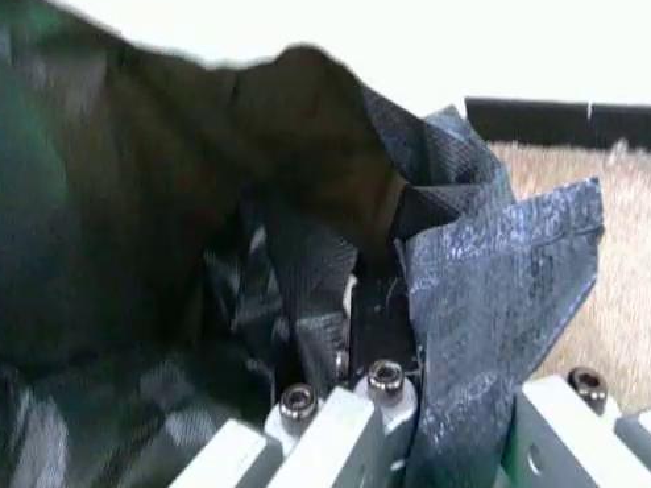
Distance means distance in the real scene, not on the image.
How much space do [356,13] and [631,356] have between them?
0.422 metres

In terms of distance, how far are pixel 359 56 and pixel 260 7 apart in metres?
0.139

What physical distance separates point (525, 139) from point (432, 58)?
0.148 metres

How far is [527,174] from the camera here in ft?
1.731

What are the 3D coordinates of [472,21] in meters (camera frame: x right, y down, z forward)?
(0.176, -0.198, 0.496)

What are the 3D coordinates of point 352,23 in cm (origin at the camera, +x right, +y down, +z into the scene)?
(3.6, -21.1, 54.5)

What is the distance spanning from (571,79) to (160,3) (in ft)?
1.809

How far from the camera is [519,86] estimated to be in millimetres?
520

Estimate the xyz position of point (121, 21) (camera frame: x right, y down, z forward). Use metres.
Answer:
(-0.297, -0.245, 0.653)

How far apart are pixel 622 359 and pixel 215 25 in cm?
58.4

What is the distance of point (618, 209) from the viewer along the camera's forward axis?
473 mm

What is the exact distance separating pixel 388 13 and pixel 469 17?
99 millimetres

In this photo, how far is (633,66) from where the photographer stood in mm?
463

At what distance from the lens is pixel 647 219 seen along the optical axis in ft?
1.498

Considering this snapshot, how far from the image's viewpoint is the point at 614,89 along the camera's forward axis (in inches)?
19.01

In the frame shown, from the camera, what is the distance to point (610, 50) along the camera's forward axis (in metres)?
0.462

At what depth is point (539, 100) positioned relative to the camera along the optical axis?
52.0 centimetres

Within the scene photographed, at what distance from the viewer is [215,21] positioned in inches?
23.89
